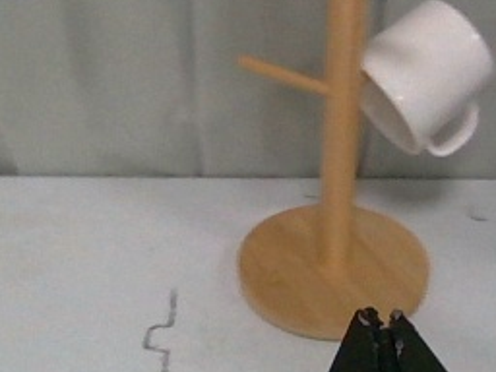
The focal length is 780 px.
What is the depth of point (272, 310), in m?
0.470
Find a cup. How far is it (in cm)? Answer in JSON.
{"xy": [431, 62], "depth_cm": 43.9}
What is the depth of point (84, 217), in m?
0.567
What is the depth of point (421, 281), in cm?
49.6
